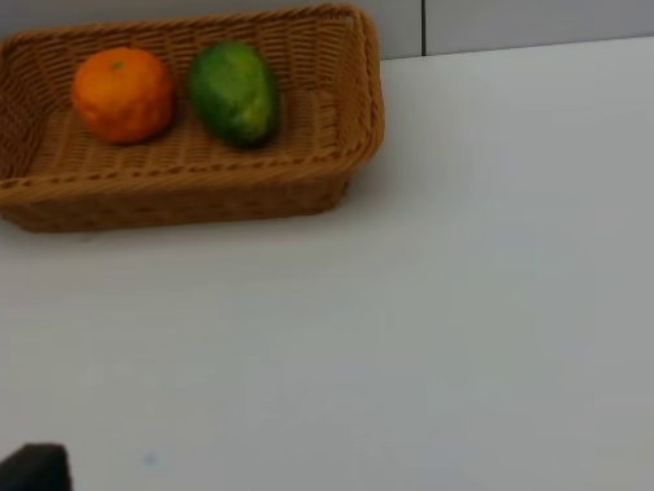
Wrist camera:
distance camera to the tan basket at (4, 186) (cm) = 49.0
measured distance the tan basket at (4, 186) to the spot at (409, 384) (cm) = 27.4
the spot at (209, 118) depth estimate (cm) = 57.3
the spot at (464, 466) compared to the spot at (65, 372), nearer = spot at (464, 466)
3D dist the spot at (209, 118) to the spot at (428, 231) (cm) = 18.1
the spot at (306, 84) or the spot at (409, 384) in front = spot at (409, 384)
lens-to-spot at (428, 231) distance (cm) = 51.8
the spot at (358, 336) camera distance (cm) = 45.9
